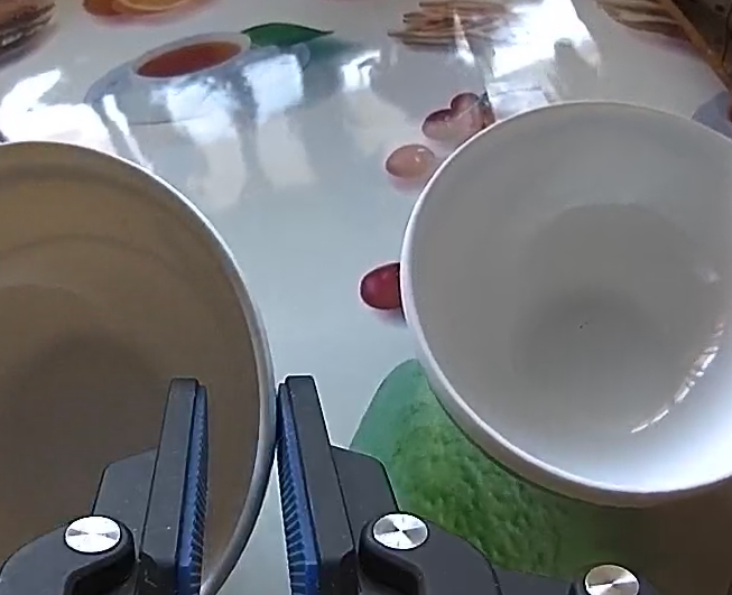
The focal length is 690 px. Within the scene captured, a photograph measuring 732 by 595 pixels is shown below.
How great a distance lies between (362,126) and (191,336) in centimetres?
16.4

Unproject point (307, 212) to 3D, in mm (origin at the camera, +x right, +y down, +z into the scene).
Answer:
(-21, -31, 253)

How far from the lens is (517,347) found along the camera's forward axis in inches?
8.16

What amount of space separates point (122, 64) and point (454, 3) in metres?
0.172

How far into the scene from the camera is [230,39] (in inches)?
12.62

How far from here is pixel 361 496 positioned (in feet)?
0.306

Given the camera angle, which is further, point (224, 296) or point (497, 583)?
point (224, 296)

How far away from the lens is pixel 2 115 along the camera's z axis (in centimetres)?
30.6

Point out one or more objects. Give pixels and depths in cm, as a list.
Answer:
- smaller white bowl [614, 299]: 20.1 cm

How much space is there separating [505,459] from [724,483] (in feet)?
0.157

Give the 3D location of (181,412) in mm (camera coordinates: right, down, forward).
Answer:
(-29, 19, 105)

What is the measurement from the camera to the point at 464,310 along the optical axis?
179mm

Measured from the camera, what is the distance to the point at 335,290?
9.14 inches

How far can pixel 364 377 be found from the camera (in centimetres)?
21.3

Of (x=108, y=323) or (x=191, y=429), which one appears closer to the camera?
(x=191, y=429)

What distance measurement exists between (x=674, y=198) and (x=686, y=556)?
0.327 ft

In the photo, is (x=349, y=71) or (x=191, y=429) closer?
(x=191, y=429)

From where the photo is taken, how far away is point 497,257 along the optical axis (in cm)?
18.5
